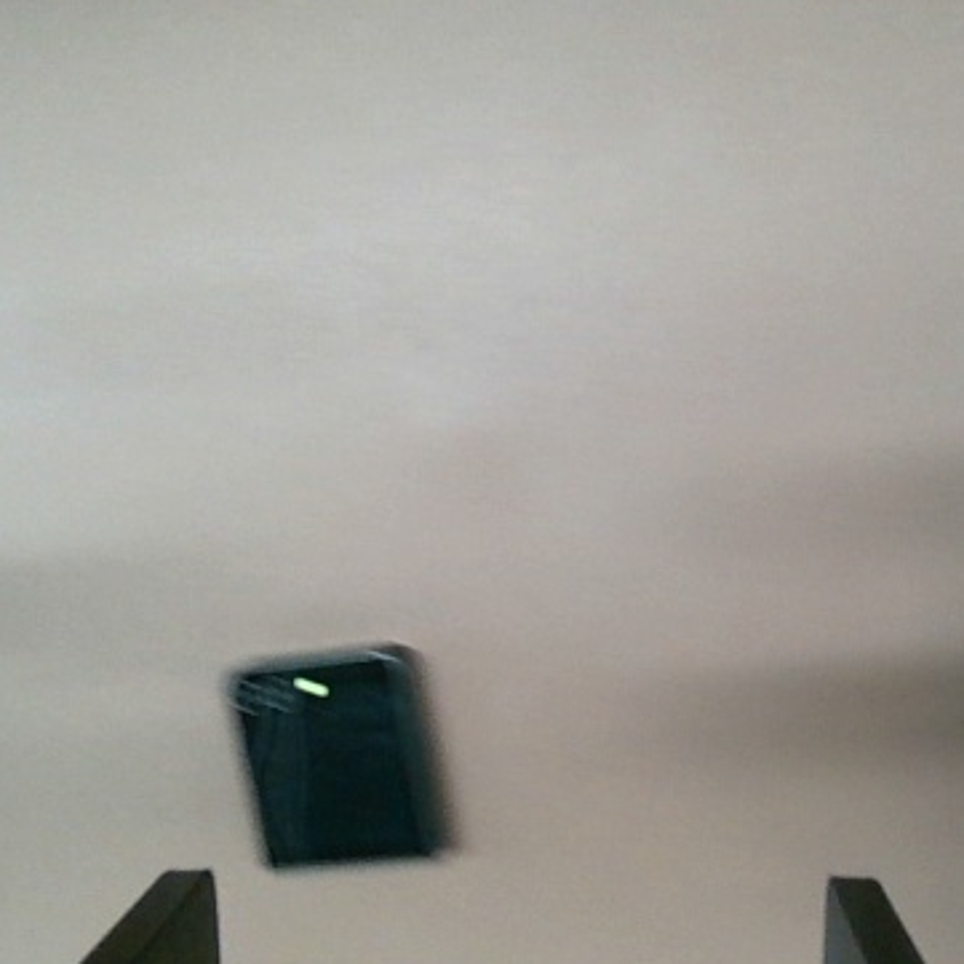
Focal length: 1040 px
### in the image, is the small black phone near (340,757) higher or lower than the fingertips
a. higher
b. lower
a.

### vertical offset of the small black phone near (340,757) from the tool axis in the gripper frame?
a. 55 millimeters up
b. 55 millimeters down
b.

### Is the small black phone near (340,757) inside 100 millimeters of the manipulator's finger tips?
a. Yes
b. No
b.

